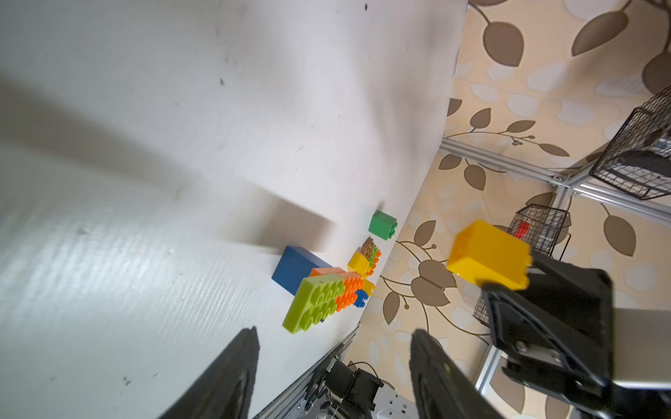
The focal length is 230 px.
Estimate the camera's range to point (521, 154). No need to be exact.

Maybe 77cm.

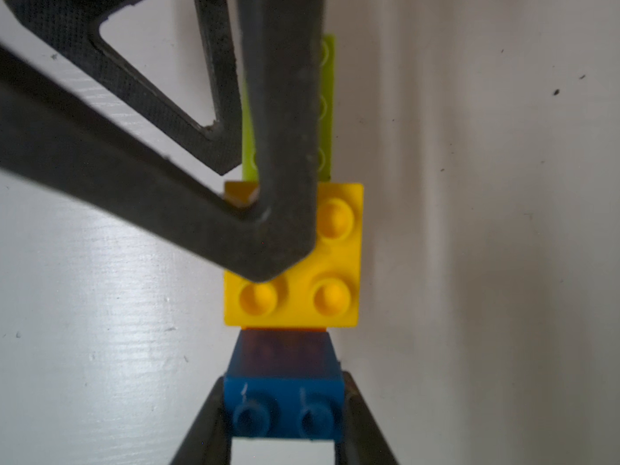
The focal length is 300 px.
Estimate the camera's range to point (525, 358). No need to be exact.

Maybe 20cm.

